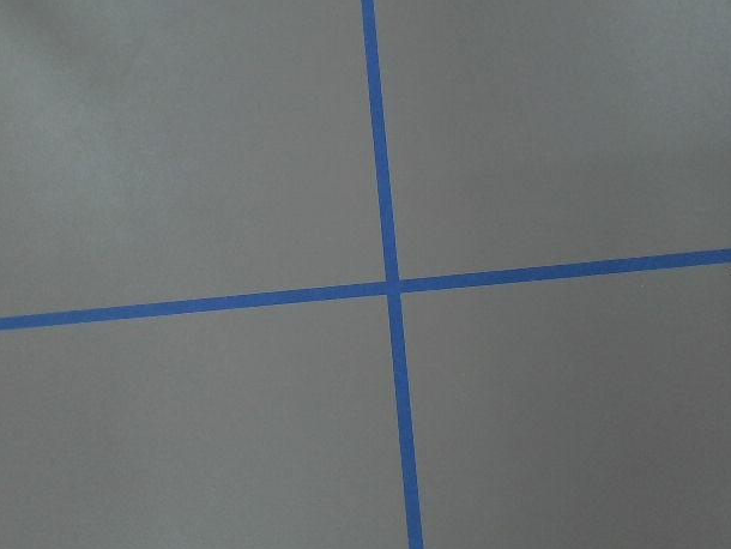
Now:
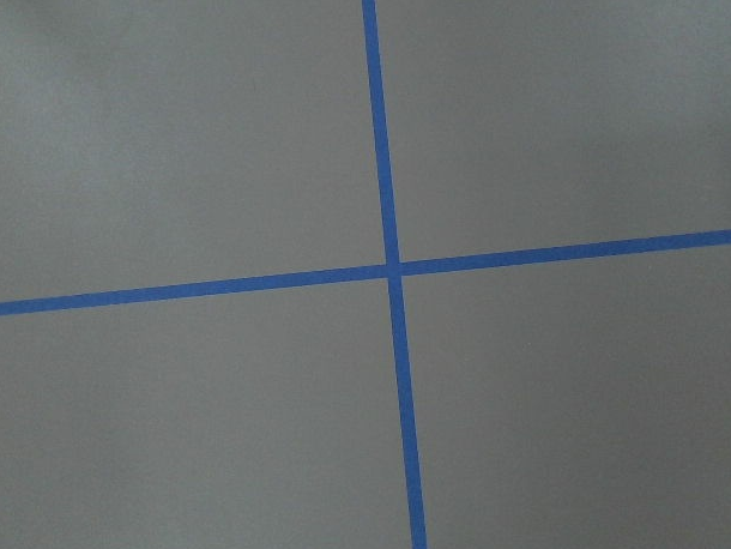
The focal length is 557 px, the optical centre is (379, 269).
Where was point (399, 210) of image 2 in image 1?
[399, 229]
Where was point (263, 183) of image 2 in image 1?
[267, 203]
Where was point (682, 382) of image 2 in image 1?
[673, 398]
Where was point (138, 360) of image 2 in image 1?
[145, 373]
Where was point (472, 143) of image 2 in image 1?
[470, 164]
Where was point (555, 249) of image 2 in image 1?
[549, 268]
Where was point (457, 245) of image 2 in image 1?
[454, 263]
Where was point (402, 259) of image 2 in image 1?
[401, 277]
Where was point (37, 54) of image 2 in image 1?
[51, 77]
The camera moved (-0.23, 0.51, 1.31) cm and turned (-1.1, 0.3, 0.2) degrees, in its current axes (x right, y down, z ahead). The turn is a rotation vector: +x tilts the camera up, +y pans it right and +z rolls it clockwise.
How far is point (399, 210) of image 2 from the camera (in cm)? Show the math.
Same point in image 1: (399, 229)
Lens distortion: small
Without the rotation = (399, 229) rotated by (1.1, -0.3, -0.2) degrees = (396, 218)
Shift in y = 218 − 210 = 8 px, too small to triangulate
Estimated depth ≈ 40.7 cm
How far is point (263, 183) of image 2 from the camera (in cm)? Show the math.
Same point in image 1: (267, 203)
Lens distortion: small
Without the rotation = (267, 203) rotated by (1.1, -0.3, -0.2) degrees = (263, 192)
Shift in y = 192 − 183 = 9 px, too small to triangulate
Estimated depth ≈ 41.7 cm
